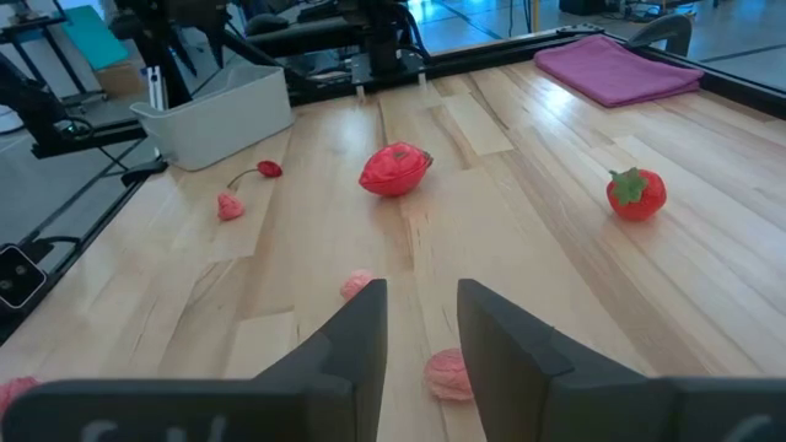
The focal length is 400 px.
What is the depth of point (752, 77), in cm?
43.5
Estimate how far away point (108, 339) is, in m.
0.301
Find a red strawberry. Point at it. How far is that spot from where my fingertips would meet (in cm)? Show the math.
Where the fingertips would meet: at (429, 290), depth ≈ 10.9 cm
Red strawberry: at (634, 189), depth ≈ 28.9 cm
Forward = object depth - fingertip depth = 28.9 - 10.9 = 18.0 cm
Right of the fingertips ≈ 16.8 cm
Down from the fingertips ≈ -4.3 cm
Distance = √(forward² + right² + down²) = √(18.0² + 16.8² + (-4.3)²) = 25.0 cm
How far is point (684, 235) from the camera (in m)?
0.288
